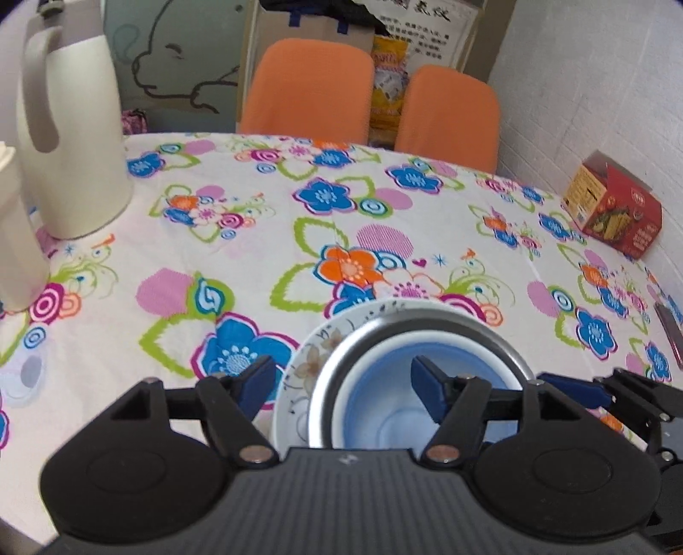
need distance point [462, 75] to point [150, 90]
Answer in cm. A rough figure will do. 135 centimetres
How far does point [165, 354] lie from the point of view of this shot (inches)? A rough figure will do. 8 inches
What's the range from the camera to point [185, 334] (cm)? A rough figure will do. 22 centimetres
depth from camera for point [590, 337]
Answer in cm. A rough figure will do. 31 centimetres
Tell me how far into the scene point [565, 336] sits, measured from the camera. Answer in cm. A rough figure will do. 30 centimetres
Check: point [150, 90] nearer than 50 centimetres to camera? No
